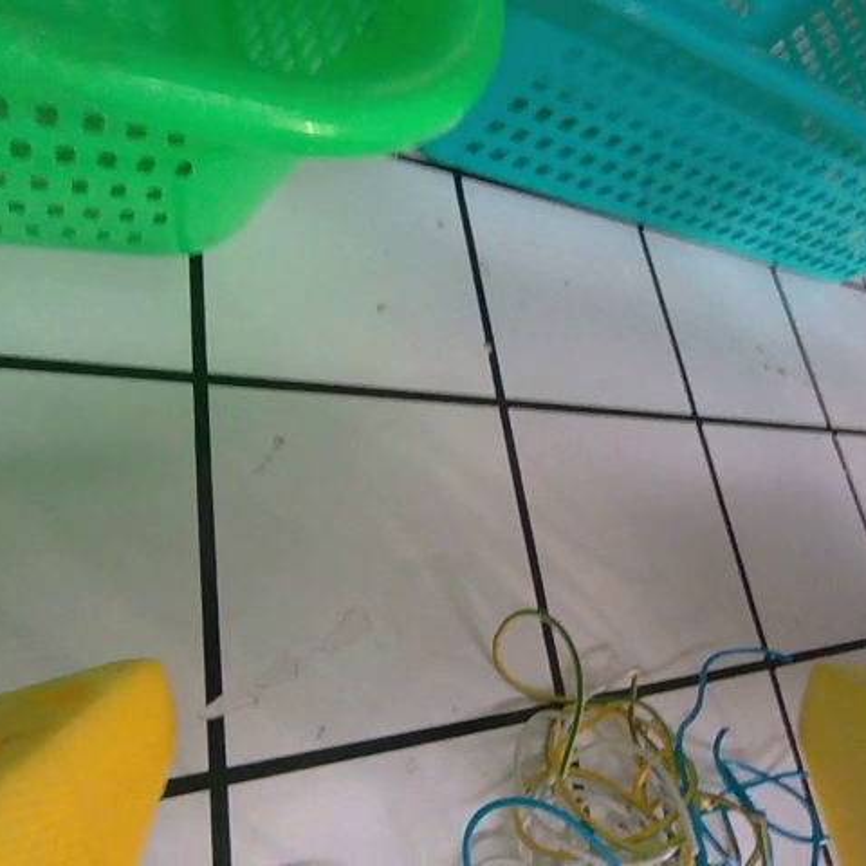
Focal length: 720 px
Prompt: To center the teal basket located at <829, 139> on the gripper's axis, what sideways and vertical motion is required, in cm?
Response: Aligning the claw with the teal basket located at <829, 139> in the tool frame takes 12.7 centimeters to the right and 5.5 centimeters up.

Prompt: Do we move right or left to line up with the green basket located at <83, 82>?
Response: Should be left.

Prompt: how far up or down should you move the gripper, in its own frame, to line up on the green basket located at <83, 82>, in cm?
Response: For the arm to point straight at the green basket located at <83, 82>, its up/down shift in the end effector's frame is 7.3 centimeters up.

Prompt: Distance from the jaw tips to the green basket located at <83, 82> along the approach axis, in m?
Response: I'd say 0.042 meters.

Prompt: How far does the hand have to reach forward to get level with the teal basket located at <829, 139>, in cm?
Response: The teal basket located at <829, 139> is 21.3 centimeters ahead.

